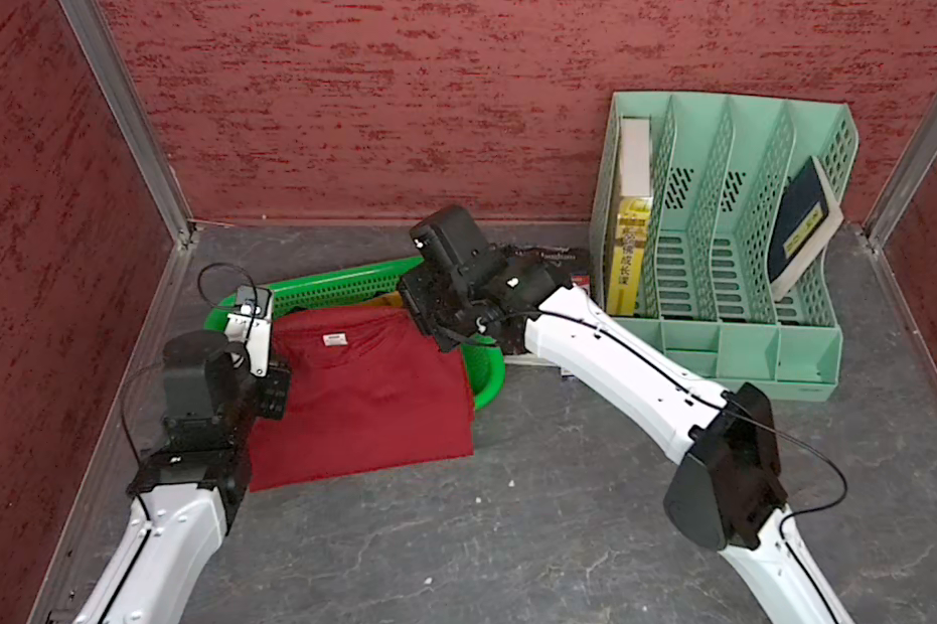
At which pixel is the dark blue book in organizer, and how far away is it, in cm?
(807, 214), 104.8 cm
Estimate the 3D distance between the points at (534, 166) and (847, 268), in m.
0.54
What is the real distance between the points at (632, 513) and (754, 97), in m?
0.61
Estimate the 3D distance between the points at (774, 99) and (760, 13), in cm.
12.8
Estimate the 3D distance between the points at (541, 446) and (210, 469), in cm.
48.0
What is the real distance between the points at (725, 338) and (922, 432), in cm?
29.9
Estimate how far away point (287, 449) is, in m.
0.87
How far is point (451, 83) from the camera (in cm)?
105.6
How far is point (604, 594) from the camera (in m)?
0.86
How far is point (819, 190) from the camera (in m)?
1.03
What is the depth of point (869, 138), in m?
1.14
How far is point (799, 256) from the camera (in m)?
1.05
